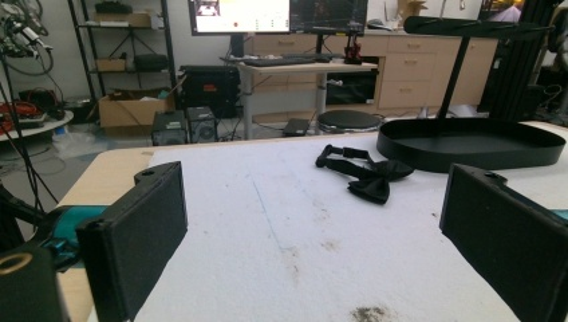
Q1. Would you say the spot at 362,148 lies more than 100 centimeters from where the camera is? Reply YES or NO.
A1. NO

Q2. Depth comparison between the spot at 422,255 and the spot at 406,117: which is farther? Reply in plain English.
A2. The spot at 406,117 is further.

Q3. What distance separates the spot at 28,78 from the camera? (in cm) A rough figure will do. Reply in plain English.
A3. Approximately 249 centimeters.

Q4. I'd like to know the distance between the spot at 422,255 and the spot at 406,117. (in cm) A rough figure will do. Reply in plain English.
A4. roughly 300 centimeters

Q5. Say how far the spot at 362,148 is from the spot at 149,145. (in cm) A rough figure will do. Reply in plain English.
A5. 206 centimeters

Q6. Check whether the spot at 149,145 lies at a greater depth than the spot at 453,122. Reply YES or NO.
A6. YES

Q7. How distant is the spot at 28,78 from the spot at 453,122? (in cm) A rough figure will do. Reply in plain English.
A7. approx 325 centimeters

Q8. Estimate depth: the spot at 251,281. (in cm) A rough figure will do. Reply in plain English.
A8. About 22 centimeters.

